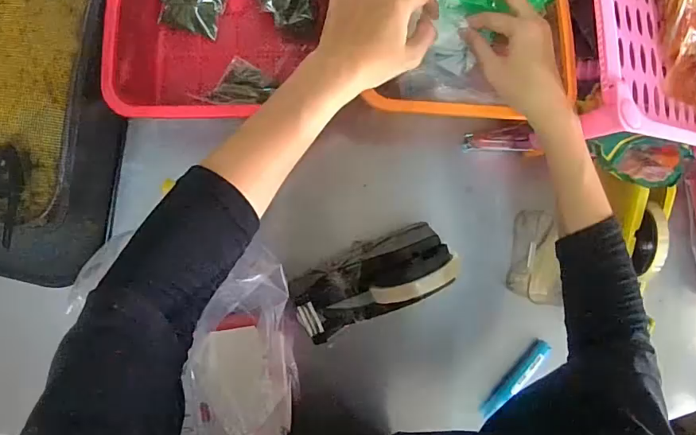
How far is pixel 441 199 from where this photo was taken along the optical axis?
0.538m

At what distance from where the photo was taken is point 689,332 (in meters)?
0.637

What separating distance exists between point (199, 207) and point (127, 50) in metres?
0.217

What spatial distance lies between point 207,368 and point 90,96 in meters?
0.277

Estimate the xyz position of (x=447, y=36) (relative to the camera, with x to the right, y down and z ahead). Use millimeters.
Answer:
(96, -167, 432)

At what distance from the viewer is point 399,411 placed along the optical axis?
52.1 cm

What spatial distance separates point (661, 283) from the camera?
607 mm

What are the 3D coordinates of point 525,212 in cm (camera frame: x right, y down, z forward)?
(20.0, -0.3, 52.7)

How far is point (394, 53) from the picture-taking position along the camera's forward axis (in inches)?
14.14

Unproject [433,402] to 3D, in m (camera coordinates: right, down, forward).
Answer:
(0.100, 0.211, 0.526)

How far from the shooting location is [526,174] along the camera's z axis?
535mm

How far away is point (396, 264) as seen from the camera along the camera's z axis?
446 mm

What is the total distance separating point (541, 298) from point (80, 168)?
1.678 ft

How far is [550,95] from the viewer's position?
0.367 metres

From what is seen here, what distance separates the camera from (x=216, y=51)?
484 mm
